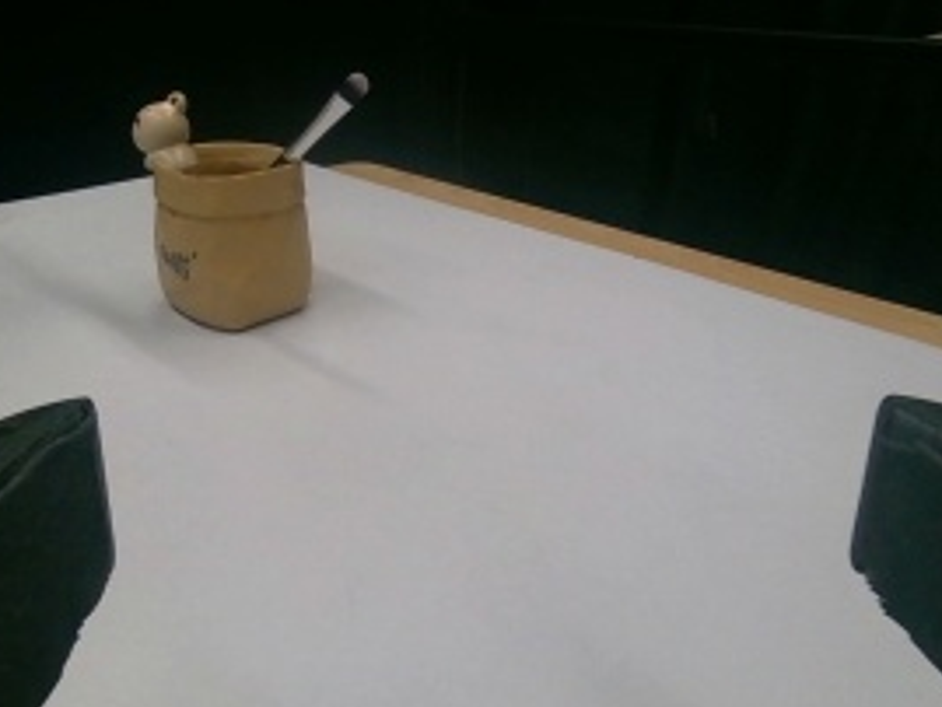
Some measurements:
(1) If this image were displayed normally, would the cup located at 232,204 show up on the right or left half?
(1) right
(2) left
Solution: 2
(2) Scanning sideways across the image, starting from which edge, right or left, would the cup located at 232,204 turn up sooner?
(1) right
(2) left
Solution: 2
